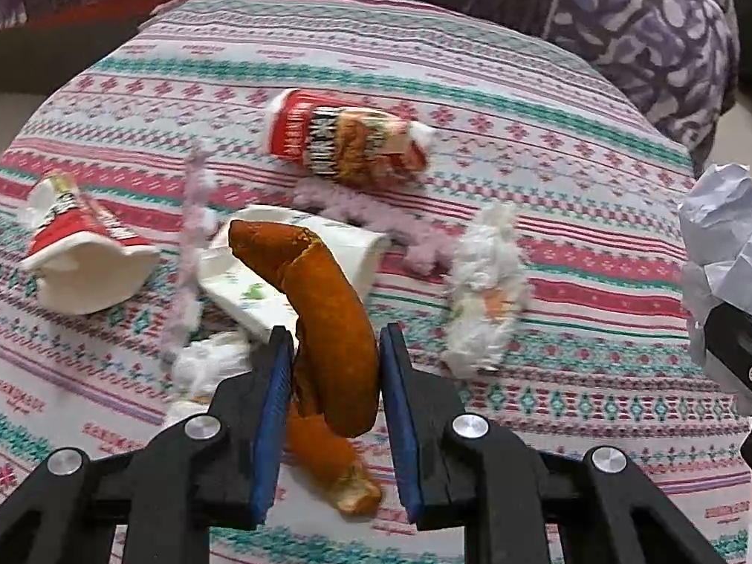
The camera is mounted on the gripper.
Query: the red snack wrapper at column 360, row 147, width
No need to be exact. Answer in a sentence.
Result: I'd say 2 inches.
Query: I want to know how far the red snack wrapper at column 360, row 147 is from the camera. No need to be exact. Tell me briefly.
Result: Estimated at 10 inches.
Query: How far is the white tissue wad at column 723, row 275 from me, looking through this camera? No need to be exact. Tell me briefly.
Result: 5 inches or so.
